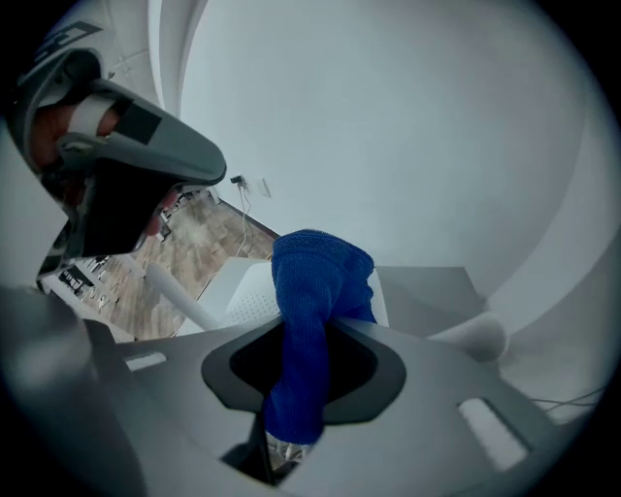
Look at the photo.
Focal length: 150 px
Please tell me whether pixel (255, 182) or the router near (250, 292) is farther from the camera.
pixel (255, 182)
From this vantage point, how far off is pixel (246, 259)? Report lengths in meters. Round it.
approx. 0.27 meters
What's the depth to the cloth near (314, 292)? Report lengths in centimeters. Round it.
approx. 9 centimeters
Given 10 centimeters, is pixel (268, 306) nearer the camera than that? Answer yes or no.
no
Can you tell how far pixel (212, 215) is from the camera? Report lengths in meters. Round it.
approx. 1.50 meters
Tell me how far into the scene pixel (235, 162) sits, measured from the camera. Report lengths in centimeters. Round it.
approx. 70 centimeters
